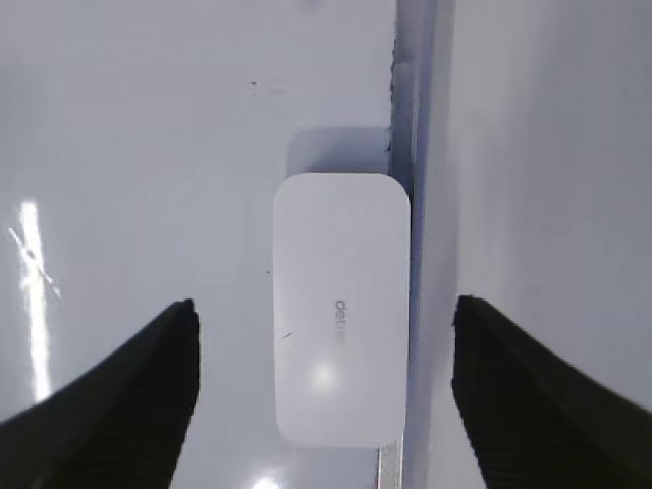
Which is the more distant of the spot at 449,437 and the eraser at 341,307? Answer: the spot at 449,437
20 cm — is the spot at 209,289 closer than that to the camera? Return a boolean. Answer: false
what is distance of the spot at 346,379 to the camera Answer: 23.2 cm
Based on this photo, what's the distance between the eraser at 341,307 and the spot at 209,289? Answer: 7.6 cm
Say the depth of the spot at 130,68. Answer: 23.9 cm
